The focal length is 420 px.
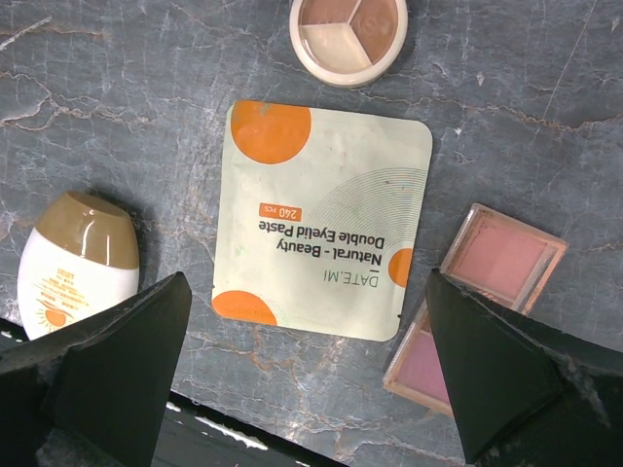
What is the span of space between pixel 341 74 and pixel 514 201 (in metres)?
0.10

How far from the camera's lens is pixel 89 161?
0.22 metres

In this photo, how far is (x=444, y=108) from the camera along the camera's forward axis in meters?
0.19

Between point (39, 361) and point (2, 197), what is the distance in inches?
8.00

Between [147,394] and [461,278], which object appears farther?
[461,278]

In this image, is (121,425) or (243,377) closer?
(121,425)

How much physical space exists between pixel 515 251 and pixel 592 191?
0.04 metres

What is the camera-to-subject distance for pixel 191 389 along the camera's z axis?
0.796 ft

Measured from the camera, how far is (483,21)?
0.18 meters

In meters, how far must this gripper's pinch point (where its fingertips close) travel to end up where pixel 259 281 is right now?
0.07

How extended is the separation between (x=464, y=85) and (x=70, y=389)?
0.19 metres

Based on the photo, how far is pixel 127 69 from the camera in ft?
0.67

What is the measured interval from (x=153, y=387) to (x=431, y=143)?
153 mm

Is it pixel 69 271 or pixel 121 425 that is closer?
pixel 121 425

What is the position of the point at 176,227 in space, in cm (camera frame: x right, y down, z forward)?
(-7.1, -0.3, 22.1)

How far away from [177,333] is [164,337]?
0.01 metres

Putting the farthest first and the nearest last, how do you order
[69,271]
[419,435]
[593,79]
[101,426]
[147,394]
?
[419,435], [69,271], [593,79], [147,394], [101,426]

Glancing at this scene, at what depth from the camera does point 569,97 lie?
18.6cm

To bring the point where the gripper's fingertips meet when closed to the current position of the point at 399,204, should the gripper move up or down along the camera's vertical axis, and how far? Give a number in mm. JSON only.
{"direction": "up", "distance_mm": 31}

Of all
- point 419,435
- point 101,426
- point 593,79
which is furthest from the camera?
point 419,435

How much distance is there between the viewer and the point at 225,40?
0.20 m

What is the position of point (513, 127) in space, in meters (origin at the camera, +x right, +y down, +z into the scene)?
(0.092, -0.048, 0.191)

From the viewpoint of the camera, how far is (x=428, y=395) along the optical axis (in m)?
0.22

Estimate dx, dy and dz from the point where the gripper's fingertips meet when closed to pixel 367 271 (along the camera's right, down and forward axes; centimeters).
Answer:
(3.0, 0.2, 6.2)

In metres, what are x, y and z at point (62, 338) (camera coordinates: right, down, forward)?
(-0.052, 0.022, 0.088)

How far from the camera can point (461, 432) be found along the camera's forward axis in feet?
0.38

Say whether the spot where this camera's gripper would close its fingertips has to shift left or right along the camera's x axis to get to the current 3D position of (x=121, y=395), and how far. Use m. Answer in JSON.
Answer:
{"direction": "left", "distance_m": 0.042}
